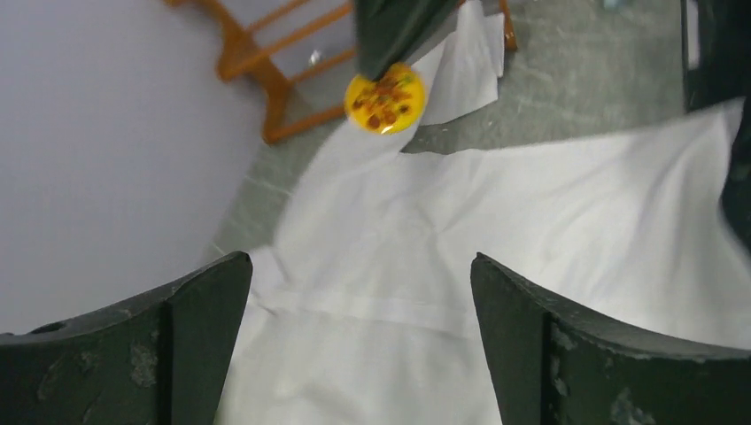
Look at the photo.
A gripper closing on the round yellow brooch needs an opening of about 30mm.
The scene depth at the white button-front shirt is 387mm.
Lengthwise, the round yellow brooch comes in at around 44mm.
In this image, the depth of the round yellow brooch is roughly 207mm.
